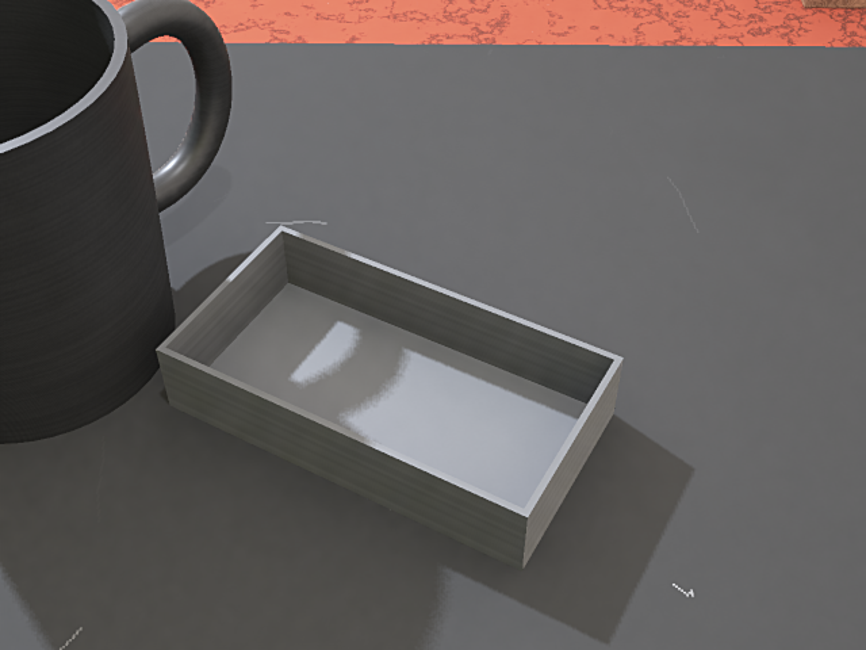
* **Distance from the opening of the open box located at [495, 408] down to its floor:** 1.9 centimetres
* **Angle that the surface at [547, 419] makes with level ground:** 0 degrees
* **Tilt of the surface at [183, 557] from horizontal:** 0 degrees
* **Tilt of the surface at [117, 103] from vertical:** 1 degree
